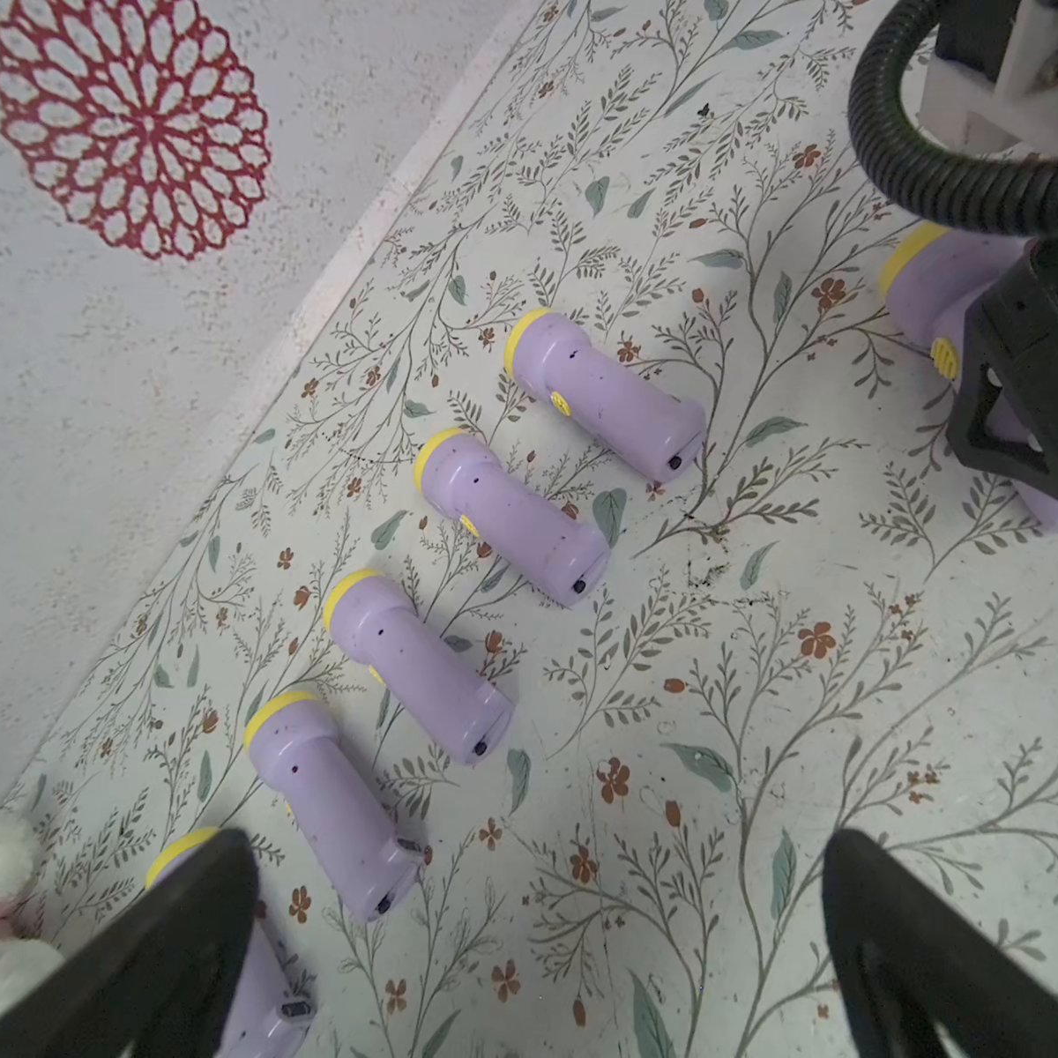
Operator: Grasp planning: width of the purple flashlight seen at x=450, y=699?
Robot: ~0.035 m
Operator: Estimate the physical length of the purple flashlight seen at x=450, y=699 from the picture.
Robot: ~0.125 m
